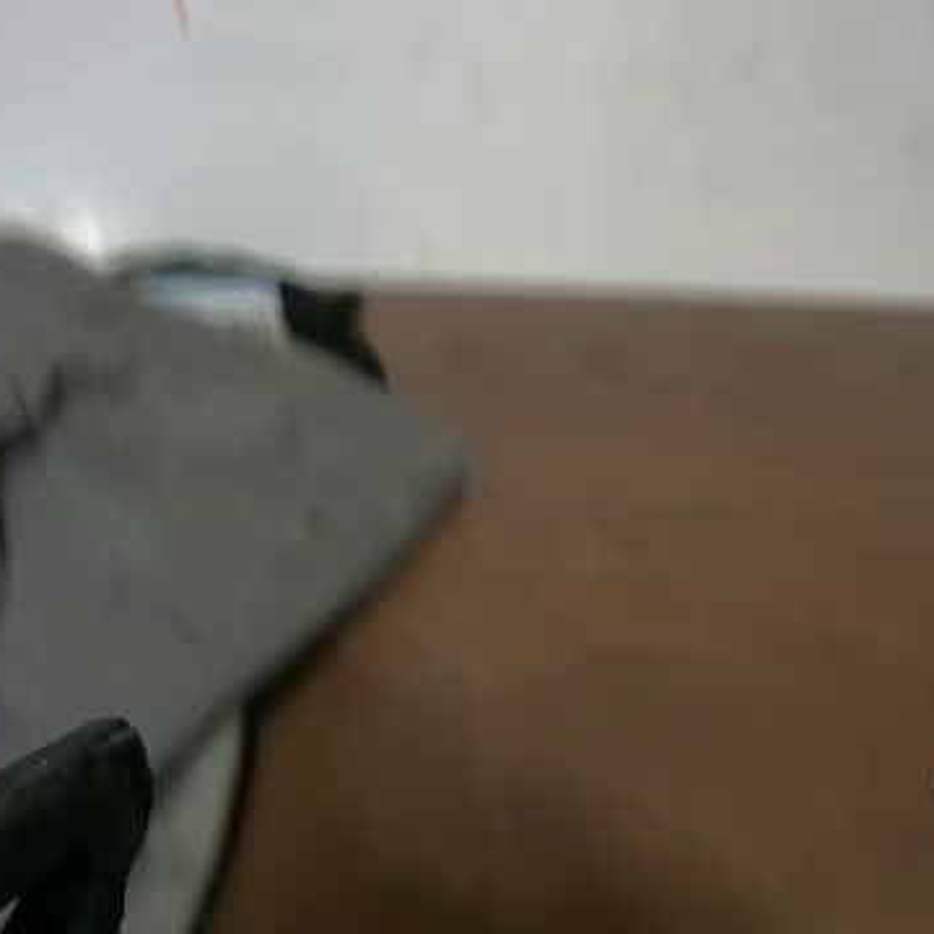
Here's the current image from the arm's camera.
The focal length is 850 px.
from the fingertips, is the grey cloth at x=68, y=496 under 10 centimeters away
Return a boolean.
false
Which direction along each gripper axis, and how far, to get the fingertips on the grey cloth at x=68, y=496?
left: 18.3 centimeters / down: 7.7 centimeters / forward: 20.8 centimeters
